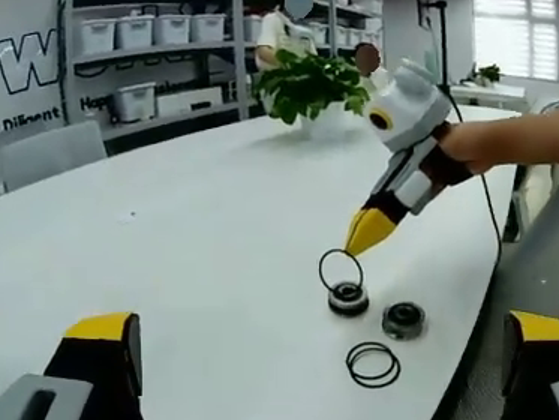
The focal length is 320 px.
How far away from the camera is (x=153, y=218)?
574 mm

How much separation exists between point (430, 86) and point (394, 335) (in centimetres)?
24.3

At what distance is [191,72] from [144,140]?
833 millimetres

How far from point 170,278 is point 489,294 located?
1.336 ft

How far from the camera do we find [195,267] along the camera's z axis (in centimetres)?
42.1

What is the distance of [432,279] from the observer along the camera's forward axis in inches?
13.53

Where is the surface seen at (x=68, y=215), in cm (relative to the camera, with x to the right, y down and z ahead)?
(-48.7, 2.7, 61.1)

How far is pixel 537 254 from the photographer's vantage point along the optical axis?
0.26 meters

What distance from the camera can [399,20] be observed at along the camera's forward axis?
4897mm

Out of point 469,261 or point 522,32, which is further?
point 522,32

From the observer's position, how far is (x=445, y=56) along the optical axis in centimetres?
182.1

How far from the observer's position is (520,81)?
13.049ft

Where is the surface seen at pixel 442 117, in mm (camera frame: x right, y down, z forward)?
(155, -87, 265)

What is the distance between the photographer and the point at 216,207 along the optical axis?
1.954 feet

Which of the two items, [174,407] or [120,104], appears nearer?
[174,407]

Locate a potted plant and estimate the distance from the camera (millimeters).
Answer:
(312,87), 894 millimeters

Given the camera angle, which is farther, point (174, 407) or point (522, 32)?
point (522, 32)

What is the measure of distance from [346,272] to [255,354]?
0.16 meters
